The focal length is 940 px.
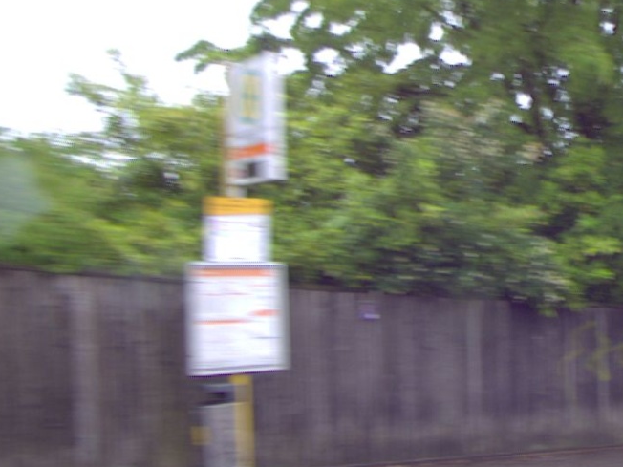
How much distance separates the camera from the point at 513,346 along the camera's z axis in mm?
10188

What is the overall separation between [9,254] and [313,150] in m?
3.04

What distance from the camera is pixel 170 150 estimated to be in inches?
429

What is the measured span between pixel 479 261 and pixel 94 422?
14.9ft

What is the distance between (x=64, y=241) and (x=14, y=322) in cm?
73

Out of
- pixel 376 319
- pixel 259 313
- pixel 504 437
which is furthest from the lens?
pixel 504 437

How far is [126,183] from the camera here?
1022cm

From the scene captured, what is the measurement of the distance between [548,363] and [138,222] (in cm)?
484

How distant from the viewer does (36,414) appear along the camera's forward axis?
25.2 ft

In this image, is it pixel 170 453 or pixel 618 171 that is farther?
pixel 618 171

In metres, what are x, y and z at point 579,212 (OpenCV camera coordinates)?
(3.02, -0.25, 10.37)

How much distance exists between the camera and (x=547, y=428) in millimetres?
10371

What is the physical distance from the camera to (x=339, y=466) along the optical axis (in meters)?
8.79

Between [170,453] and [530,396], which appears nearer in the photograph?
[170,453]

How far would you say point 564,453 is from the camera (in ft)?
32.0

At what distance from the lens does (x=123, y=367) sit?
7998 millimetres

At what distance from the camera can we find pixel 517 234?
10.1m

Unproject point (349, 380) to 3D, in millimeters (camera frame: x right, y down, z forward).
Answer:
(372, 1361, 9088)

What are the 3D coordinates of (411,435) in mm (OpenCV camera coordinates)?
(1004, 1968, 9388)

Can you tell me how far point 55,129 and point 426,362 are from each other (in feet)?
13.8

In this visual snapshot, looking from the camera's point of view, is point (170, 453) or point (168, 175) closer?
point (170, 453)

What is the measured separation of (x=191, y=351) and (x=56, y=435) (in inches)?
47.0

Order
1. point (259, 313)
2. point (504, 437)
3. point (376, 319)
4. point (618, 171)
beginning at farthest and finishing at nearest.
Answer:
point (618, 171)
point (504, 437)
point (376, 319)
point (259, 313)
